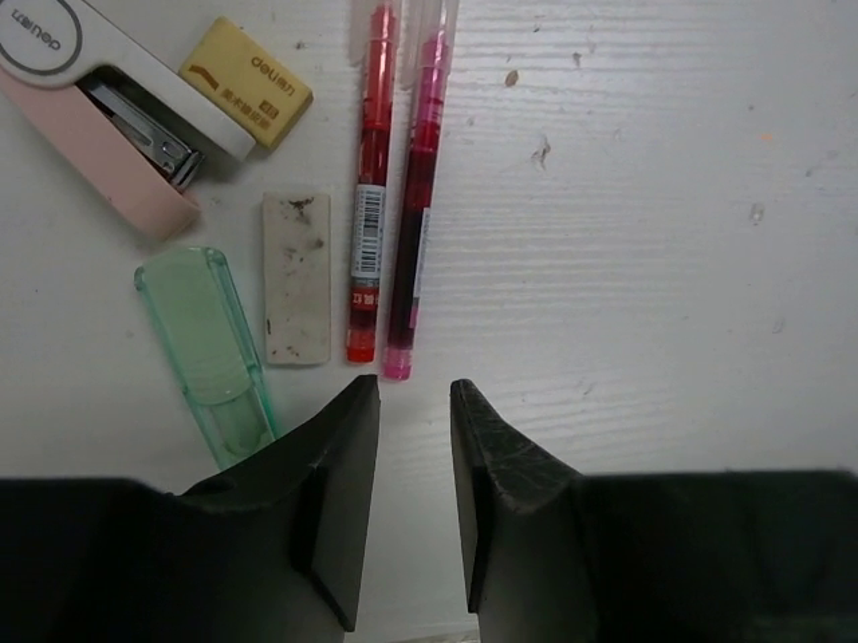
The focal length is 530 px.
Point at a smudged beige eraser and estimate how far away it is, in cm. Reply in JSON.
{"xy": [296, 277], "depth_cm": 16.4}
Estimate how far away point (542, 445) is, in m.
0.198
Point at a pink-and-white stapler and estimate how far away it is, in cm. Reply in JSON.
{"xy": [94, 109], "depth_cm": 13.7}
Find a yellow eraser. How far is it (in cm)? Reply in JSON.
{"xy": [244, 83], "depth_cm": 15.2}
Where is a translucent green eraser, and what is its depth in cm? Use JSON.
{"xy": [216, 348], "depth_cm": 16.3}
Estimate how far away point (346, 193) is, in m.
0.174
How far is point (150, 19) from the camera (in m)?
0.157
